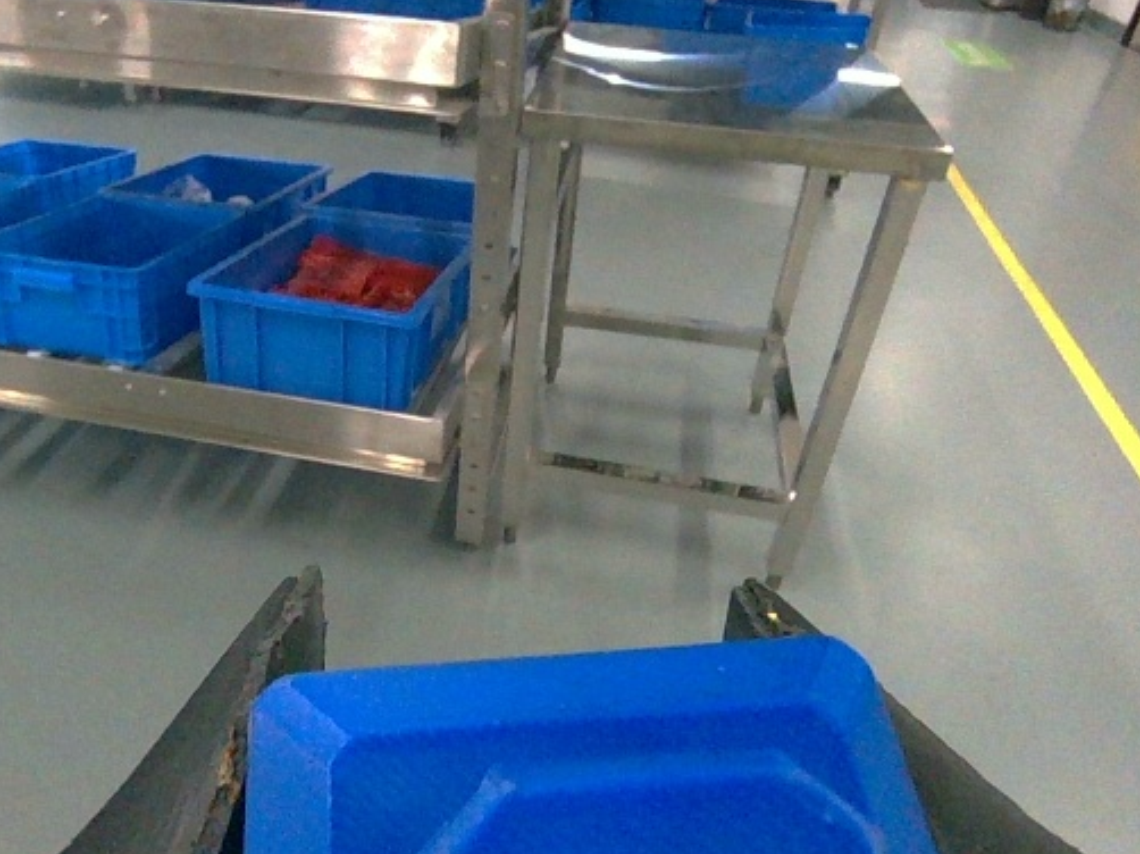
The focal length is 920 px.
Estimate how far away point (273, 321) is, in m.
1.340
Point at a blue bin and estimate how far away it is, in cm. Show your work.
Location: (686, 791)
Opposite edges: (250, 788), (911, 788)
Size in the image = 911 - 250 = 661 px
Real size: about 4.6 cm
Distance = focal length * real size / size in the image = 920 * 4.6 / 661 = 6.4 cm
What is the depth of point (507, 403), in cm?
151.4
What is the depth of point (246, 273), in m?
1.497
